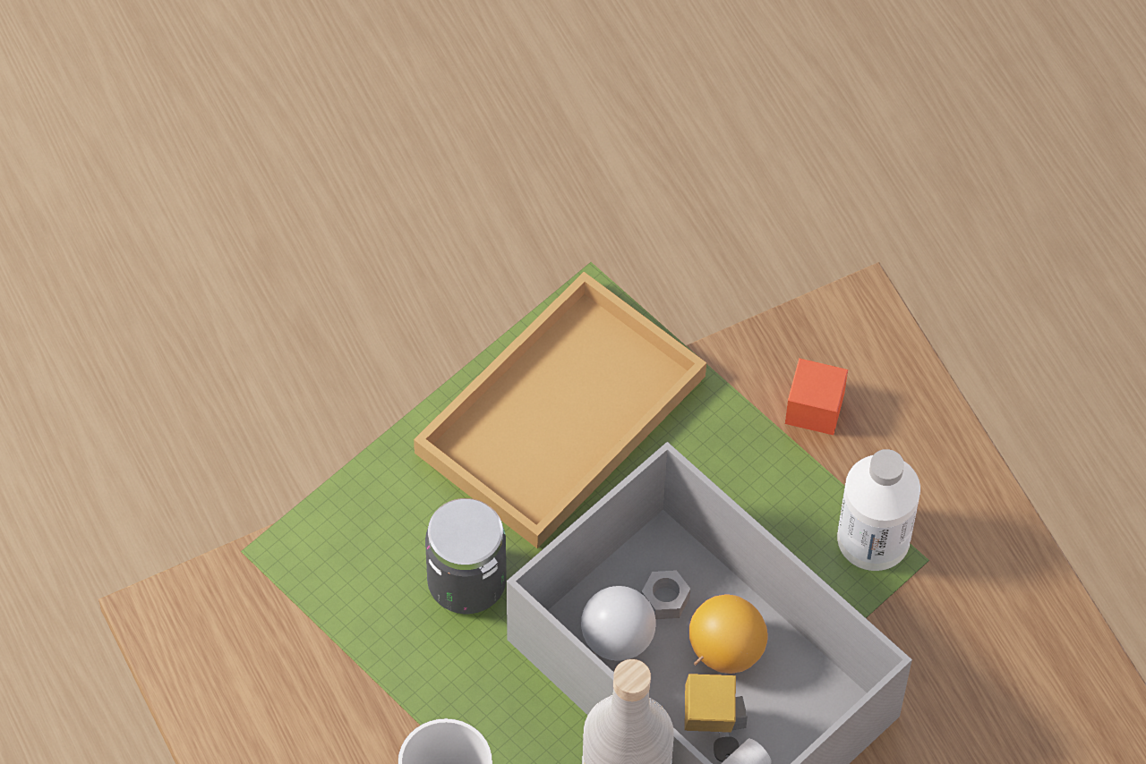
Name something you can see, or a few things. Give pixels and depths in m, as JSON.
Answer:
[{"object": "ball", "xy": [618, 623], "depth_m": 3.245}, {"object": "bottle", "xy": [878, 511], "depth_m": 3.275}]

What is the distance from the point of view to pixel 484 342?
4548 mm

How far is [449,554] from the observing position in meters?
3.254

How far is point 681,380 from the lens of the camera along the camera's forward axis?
3432 mm

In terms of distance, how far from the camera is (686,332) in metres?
4.558

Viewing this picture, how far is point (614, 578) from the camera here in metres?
3.356

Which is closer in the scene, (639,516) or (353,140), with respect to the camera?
(639,516)

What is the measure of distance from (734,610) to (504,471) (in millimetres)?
280

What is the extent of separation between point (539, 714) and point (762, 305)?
4.502ft

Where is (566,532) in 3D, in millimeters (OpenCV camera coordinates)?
(-6, 133, 3247)

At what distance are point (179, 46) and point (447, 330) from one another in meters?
0.553

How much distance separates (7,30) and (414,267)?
64.3cm

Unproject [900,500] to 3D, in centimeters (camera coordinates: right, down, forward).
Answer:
(29.2, 10.6, 327.4)

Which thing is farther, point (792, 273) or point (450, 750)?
point (792, 273)

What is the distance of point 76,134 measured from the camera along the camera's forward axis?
4.692m

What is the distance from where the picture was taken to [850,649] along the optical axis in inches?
128.57

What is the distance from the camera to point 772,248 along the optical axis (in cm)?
462.0
